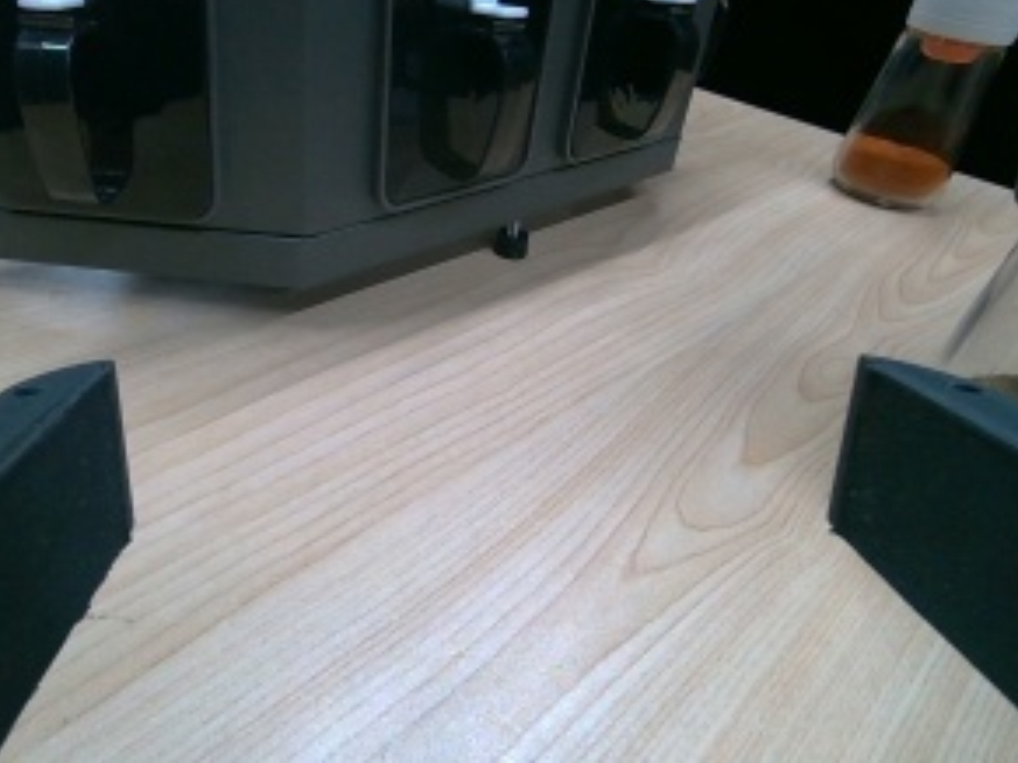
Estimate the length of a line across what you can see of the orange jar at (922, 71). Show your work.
Real span: about 5.3 cm
Opposite edges: (891, 56), (979, 100)
Apparent span = sqrt((979 - 891)^2 + (100 - 56)^2) = 98 px
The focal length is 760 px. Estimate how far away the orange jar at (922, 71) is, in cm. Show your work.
Depth = focal length * real span / apparent span = 760 * 5.3 / 98 = 41.1 cm
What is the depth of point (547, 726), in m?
0.173
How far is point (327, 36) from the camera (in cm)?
24.5
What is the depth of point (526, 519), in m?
0.227
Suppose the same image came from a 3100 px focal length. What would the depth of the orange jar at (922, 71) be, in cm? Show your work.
Depth = focal length * real span / apparent span = 3100 * 5.3 / 98 = 167.7 cm
